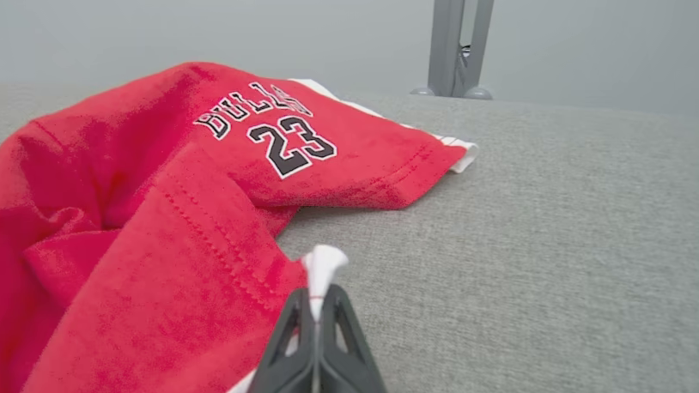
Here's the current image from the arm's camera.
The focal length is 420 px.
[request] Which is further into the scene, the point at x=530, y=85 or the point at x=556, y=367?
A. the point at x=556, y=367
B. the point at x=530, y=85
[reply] B
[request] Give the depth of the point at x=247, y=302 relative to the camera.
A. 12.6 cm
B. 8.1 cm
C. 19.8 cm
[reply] A
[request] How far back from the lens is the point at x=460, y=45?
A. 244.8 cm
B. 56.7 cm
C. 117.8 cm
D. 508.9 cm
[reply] B
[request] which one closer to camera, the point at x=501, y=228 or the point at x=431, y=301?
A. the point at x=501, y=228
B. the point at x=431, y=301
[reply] B
